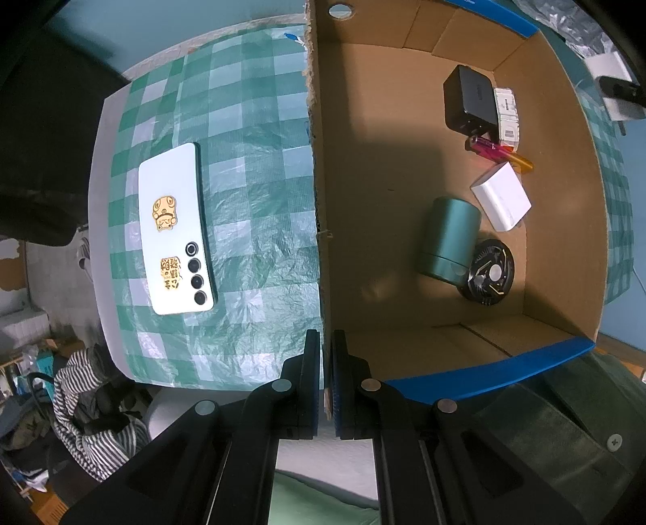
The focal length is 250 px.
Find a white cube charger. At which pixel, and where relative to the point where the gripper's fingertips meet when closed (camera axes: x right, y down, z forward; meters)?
[501,196], offset (0.158, -0.101, 0.038)

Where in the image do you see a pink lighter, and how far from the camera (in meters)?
(491, 148), 0.170 meters

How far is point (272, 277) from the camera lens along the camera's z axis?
208 mm

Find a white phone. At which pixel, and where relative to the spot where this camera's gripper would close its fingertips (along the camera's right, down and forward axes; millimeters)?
(174, 230), offset (-137, -73, 68)

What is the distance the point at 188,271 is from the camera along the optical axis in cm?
20.3

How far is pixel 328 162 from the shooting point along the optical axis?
19.4 centimetres

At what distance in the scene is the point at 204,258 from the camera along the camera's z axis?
0.202 metres

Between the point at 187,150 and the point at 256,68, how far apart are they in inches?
4.41

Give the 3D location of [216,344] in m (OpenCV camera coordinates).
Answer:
(-0.101, 0.070, 0.215)

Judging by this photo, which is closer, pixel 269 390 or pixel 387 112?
pixel 269 390

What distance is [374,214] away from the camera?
0.654 ft

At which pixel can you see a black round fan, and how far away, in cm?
(489, 275), 17.6 cm

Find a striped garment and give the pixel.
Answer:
[74, 378]

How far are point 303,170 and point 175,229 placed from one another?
12.9 cm

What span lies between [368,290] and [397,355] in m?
0.063

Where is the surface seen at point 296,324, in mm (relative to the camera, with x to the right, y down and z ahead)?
(-21, 47, 212)

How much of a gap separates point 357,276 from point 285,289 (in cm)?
6.2

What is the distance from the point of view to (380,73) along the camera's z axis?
18.3 centimetres

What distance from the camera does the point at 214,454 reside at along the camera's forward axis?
0.178ft

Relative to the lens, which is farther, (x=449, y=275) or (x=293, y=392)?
(x=449, y=275)

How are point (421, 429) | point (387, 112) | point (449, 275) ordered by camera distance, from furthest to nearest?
point (387, 112)
point (449, 275)
point (421, 429)

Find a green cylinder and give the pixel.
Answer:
[450,238]

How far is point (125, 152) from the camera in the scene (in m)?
0.193
